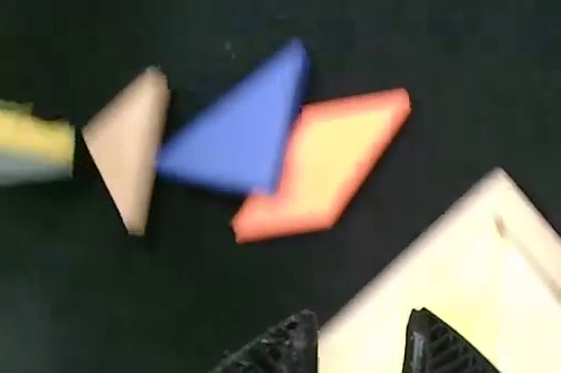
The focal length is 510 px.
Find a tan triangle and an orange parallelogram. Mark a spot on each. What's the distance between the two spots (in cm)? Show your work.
Tan triangle: pixel (127, 140), depth ≈ 18.2 cm
Orange parallelogram: pixel (323, 168), depth ≈ 17.9 cm
Gap across the image ≈ 7.0 cm
Depth gap = 18.2 - 17.9 = 0.3 cm
Distance = √(gap across the image² + depth gap²) = √(7.0² + 0.3²) = 7.0 cm
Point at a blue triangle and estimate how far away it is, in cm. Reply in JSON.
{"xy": [239, 128], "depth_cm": 17.6}
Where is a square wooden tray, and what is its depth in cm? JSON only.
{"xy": [557, 324], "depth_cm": 19.7}
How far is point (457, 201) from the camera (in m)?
0.187
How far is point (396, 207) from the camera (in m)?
0.188
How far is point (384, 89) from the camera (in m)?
0.179
